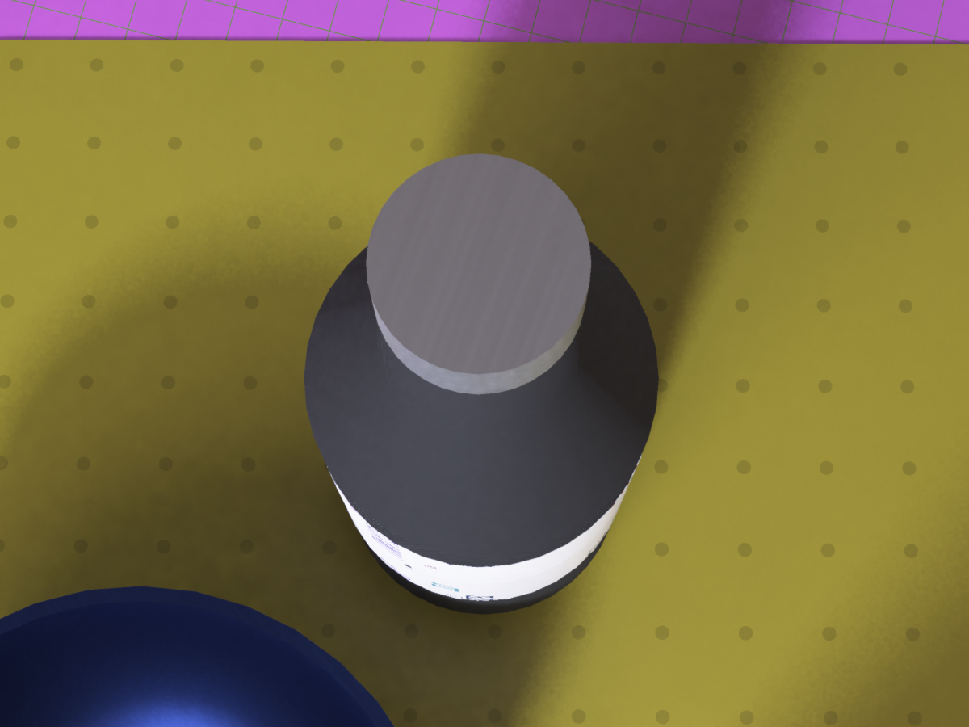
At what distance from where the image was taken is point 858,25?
587 mm

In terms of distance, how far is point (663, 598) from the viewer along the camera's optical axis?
564 millimetres

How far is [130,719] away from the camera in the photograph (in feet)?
1.807

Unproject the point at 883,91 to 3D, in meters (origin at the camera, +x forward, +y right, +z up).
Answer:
(0.583, 0.091, 0.062)

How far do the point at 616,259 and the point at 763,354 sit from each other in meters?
0.039

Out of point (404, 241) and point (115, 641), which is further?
point (115, 641)

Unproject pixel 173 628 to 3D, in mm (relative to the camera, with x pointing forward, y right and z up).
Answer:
(529, -64, -55)

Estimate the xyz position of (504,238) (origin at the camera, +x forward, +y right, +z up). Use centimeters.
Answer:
(34.1, 0.3, 1.7)

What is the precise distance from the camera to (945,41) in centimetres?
58.6

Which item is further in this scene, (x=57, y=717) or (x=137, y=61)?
(x=137, y=61)

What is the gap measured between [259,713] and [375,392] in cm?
16.6

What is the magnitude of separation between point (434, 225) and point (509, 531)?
0.092 meters

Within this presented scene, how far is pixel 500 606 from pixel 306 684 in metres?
0.045

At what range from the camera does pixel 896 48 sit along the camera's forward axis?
58.5 centimetres

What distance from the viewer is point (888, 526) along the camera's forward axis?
56.7 centimetres

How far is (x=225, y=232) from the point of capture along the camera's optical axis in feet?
1.897

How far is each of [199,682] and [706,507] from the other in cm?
11.8

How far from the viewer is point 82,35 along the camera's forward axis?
58.7 cm

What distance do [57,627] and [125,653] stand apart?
0.068 ft

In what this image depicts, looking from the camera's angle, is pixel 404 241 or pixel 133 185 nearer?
pixel 404 241

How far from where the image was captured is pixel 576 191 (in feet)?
1.902

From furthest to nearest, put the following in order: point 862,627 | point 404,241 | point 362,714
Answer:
point 862,627 > point 362,714 > point 404,241

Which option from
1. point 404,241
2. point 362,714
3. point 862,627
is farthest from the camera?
point 862,627
